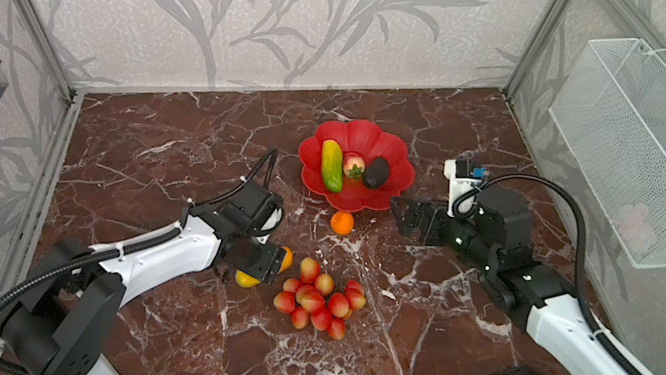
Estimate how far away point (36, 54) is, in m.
1.126
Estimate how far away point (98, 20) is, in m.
1.107
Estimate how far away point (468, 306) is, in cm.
88.2
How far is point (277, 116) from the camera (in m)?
1.184
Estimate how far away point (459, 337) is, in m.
0.846
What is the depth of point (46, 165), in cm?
114.3
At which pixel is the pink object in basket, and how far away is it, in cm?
(633, 224), 75.3 cm
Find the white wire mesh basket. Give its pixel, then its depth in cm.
(661, 197), 78.8 cm
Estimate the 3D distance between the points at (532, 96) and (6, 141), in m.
1.270
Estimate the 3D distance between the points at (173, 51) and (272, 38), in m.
0.255
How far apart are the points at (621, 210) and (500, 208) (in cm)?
31.6
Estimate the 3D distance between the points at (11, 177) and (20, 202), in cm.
7.0
